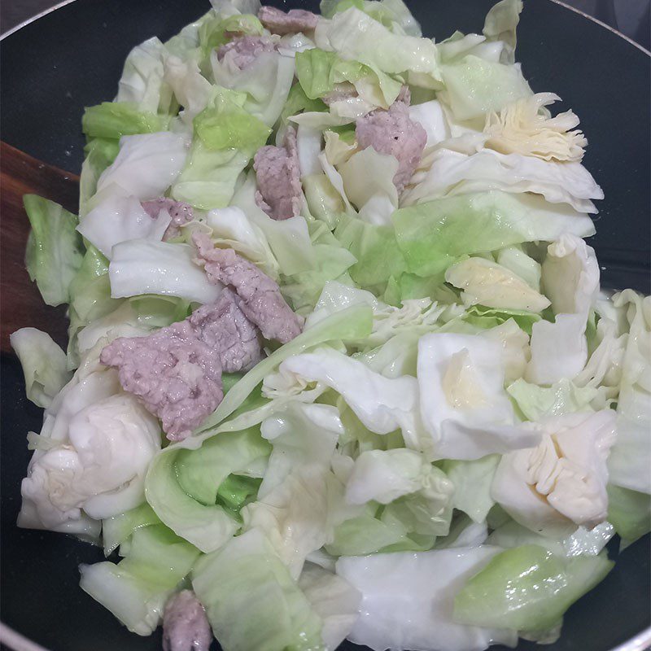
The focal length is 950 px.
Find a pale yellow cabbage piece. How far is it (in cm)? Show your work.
Location: (535, 130)
Opposite edges: (486, 121), (587, 141)
Size in pixels = √((587 - 486)² + (141 - 121)²) = 103 px
Physical size ≈ 4.5 cm
Depth = focal length · physical size / size in pixels = 950 · 4.5 / 103 = 41.5 cm
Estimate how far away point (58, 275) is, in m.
0.419
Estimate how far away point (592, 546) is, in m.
0.347
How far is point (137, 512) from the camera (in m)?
0.358
